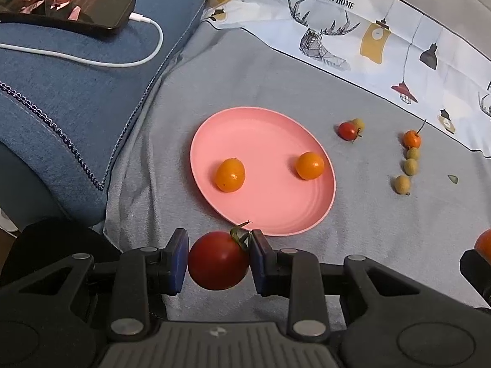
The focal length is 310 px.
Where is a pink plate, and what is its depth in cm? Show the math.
Location: (270, 199)
Endpoints: (191, 144), (335, 197)
Apparent size = √((335 − 191)² + (197 − 144)²) = 153 px
Real size ≈ 19.9 cm
Depth = focal length × real size ÷ apparent size = 310 × 19.9 ÷ 153 = 40.3 cm
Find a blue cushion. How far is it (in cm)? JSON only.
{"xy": [61, 99], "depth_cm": 23.7}
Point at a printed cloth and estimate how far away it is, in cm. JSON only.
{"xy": [374, 33], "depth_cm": 64.5}
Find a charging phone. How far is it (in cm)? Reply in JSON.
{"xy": [61, 4], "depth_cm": 26.6}
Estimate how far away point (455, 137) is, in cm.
58.2
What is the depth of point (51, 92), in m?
0.232
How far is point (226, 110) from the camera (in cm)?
42.6
